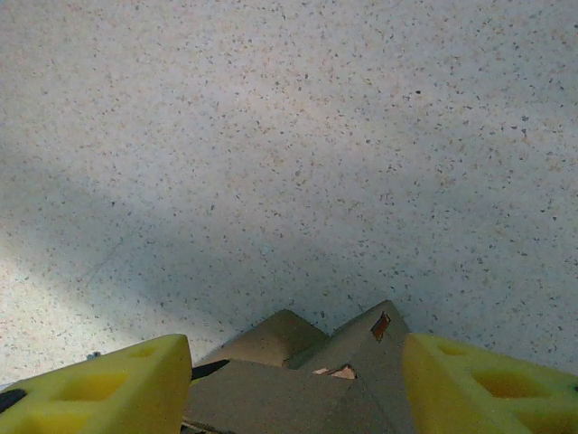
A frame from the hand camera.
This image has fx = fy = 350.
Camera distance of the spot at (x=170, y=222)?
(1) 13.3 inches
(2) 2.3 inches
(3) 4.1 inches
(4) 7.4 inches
1
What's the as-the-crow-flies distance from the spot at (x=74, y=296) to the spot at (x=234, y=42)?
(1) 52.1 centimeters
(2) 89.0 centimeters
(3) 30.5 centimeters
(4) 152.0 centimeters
3
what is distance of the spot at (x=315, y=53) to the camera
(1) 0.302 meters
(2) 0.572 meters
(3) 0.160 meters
1
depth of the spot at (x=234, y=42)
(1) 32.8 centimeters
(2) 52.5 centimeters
1
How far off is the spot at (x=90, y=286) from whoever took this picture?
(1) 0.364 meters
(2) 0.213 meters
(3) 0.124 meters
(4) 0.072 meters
1
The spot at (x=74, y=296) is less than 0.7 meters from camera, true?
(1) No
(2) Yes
2
